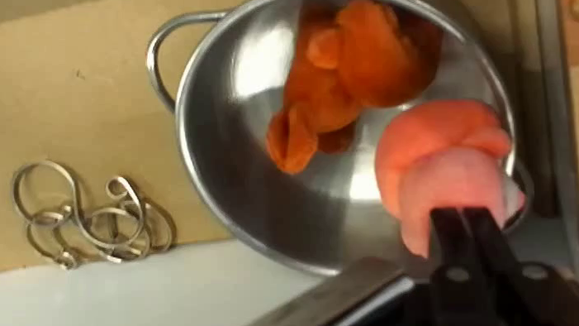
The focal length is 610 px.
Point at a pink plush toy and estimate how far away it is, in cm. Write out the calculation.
Location: (444, 146)
Edge pixels: (382, 197), (510, 143)
Size in pixels = √((510 - 382)² + (197 - 143)²) = 139 px
Real size ≈ 4.3 cm
Distance = focal length · real size / size in pixels = 610 · 4.3 / 139 = 18.9 cm
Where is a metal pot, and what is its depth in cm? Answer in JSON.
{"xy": [308, 216], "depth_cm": 25.5}
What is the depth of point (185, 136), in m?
0.22
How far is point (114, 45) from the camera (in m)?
0.27
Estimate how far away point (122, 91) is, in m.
0.28
